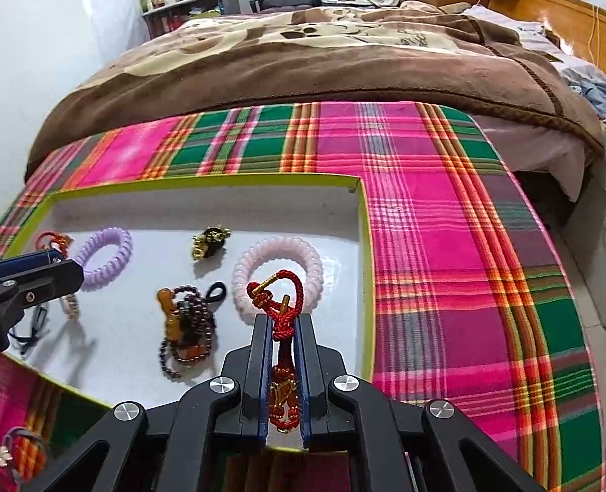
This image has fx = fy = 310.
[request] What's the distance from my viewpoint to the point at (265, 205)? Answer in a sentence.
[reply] In this image, the depth of the point at (265, 205) is roughly 7.9 in.
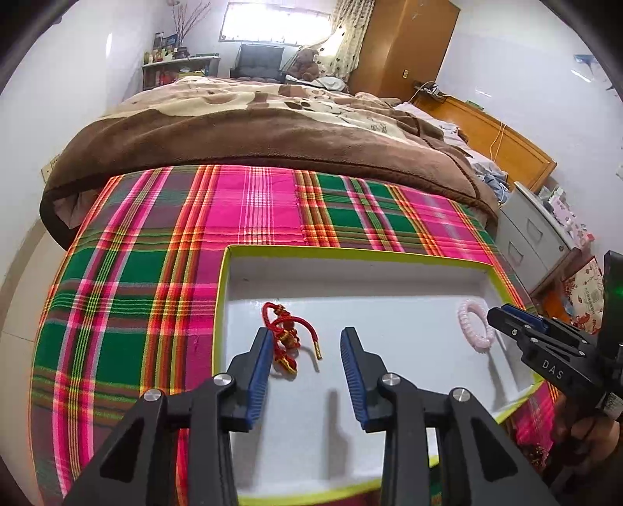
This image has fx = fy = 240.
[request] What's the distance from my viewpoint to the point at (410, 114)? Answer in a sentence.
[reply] In this image, the depth of the point at (410, 114) is roughly 43.2 in.
